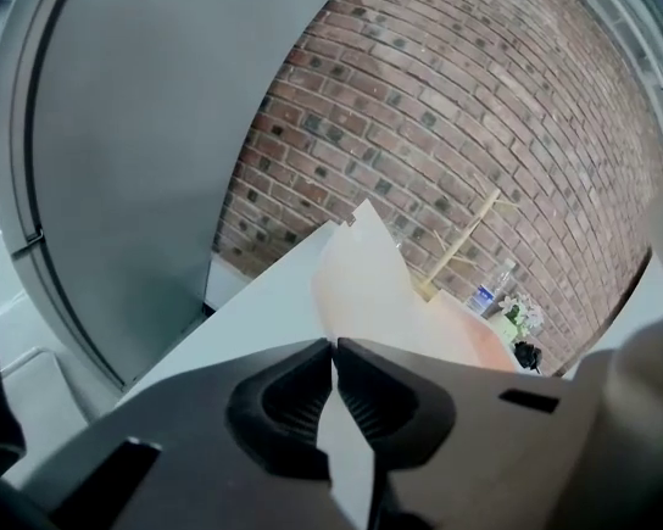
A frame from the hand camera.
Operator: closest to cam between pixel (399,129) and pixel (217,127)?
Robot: pixel (217,127)
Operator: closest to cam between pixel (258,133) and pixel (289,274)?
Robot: pixel (289,274)
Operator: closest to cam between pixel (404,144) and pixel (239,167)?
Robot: pixel (404,144)
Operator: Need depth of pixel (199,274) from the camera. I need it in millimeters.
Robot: ~633 mm
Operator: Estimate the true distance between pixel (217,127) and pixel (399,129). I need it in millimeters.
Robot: ~466 mm
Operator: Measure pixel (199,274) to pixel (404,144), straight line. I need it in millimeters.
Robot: ~834 mm
